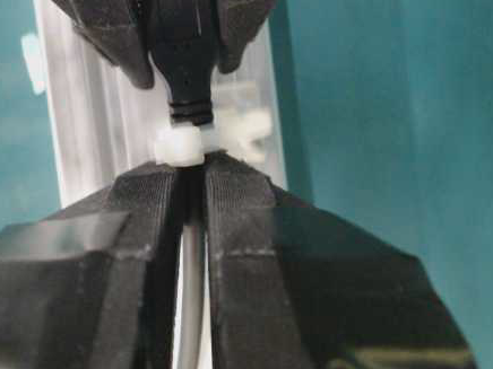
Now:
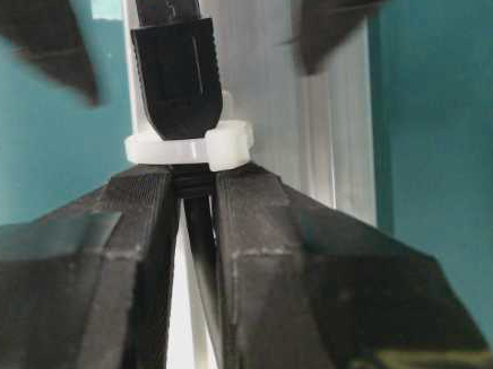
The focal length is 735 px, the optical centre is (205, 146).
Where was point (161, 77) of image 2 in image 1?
moved
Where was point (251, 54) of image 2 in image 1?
out of view
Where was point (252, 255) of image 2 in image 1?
on the gripper
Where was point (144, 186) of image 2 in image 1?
on the gripper
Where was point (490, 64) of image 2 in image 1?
out of view
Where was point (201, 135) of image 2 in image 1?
moved
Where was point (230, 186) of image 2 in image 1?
on the gripper
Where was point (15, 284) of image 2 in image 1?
on the gripper
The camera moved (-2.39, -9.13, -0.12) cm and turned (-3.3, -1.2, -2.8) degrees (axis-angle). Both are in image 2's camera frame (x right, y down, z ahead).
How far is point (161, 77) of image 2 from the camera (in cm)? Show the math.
Same point in image 1: it moved, so can't triangulate
Depth ≈ 14.5 cm
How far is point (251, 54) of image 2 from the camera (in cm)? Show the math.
Same point in image 1: out of view, so can't triangulate
Depth ≈ 18.4 cm
